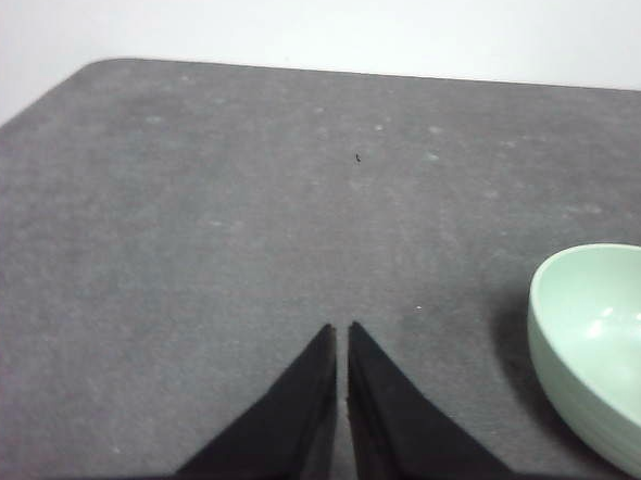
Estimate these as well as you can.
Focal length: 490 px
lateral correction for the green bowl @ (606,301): right
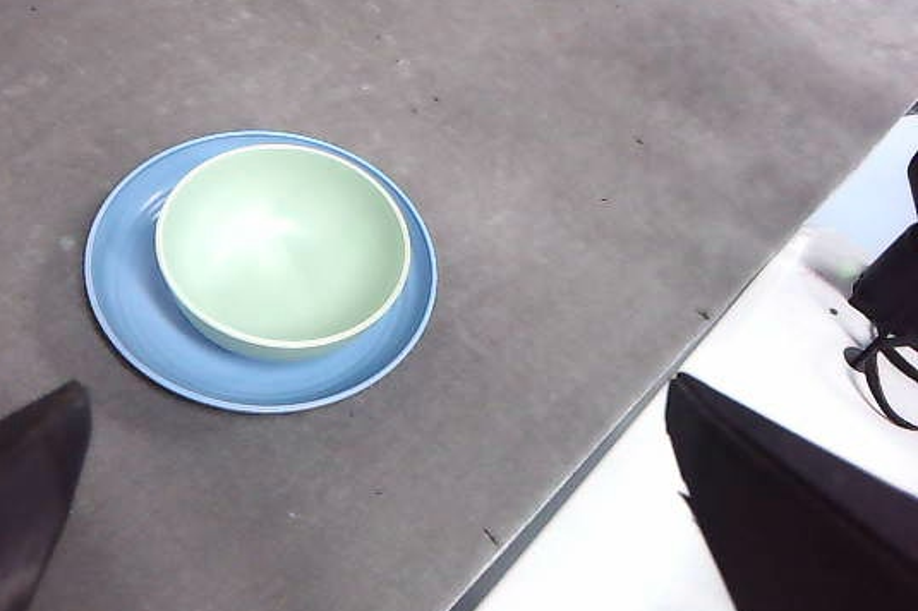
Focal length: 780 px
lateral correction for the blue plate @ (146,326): left
